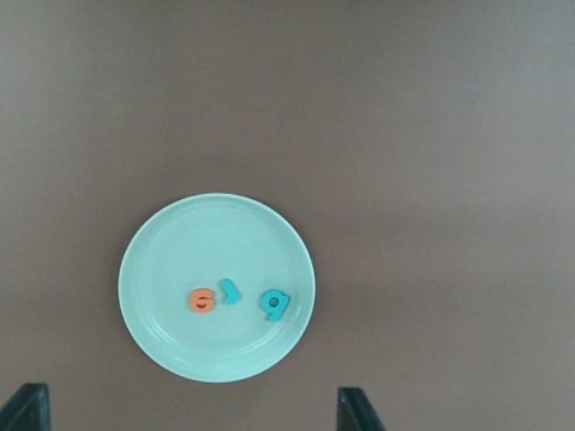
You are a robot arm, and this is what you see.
How far ahead, along the approach direction, is the green plate at (202, 237) from the gripper fingers? Reply in plain English. Answer: 34.8 cm in the pointing direction.
